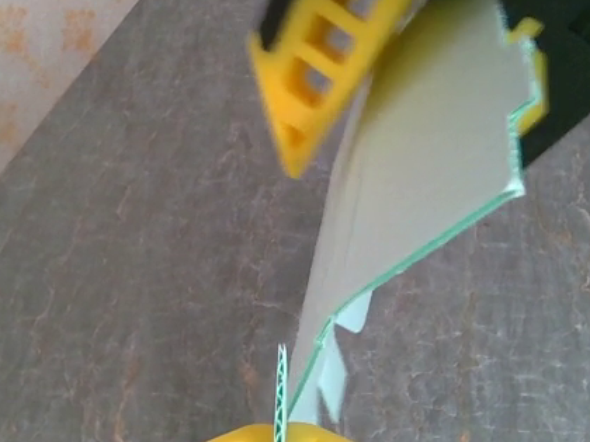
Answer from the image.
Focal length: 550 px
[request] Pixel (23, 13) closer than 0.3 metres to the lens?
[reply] No
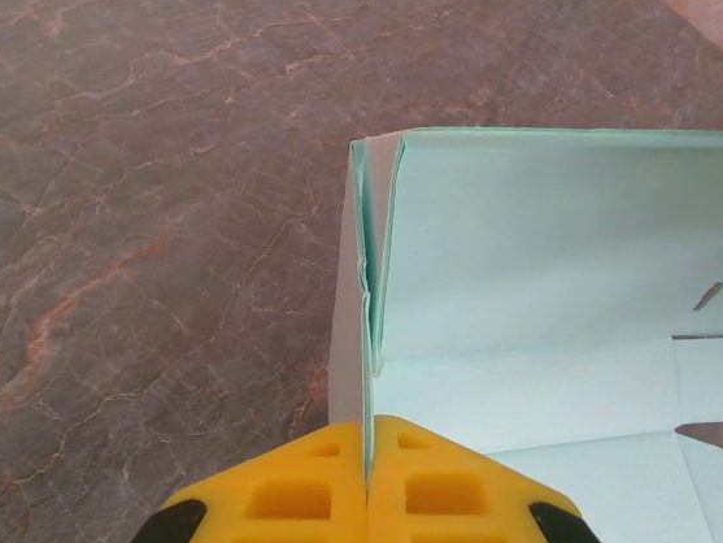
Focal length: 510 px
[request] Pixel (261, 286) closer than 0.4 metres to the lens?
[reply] Yes
